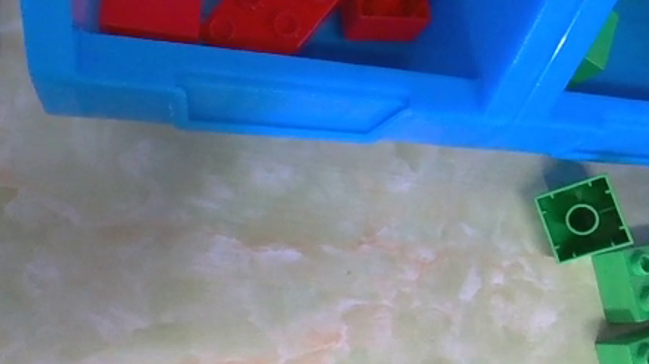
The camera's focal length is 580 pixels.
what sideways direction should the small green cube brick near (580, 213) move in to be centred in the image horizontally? left
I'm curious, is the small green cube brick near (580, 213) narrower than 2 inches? Yes
